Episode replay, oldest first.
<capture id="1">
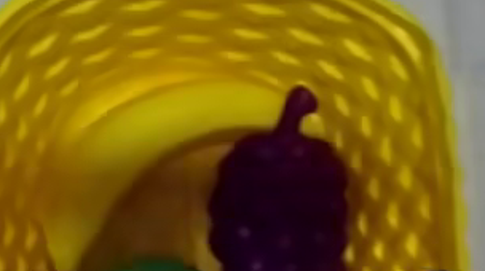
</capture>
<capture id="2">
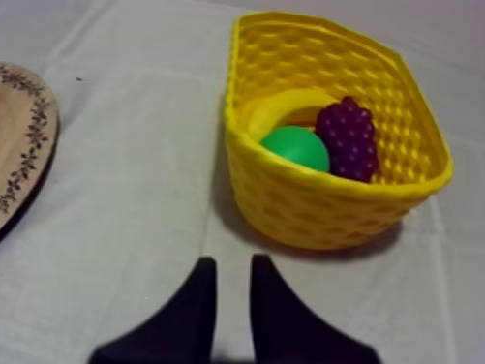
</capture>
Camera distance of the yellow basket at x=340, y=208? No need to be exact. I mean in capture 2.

23 cm

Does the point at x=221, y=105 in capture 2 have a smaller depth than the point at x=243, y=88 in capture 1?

nope

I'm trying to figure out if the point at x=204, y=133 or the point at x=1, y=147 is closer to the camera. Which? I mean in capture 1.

the point at x=1, y=147

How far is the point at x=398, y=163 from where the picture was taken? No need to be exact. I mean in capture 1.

26 cm

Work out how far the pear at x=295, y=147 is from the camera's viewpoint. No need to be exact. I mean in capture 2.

30 cm

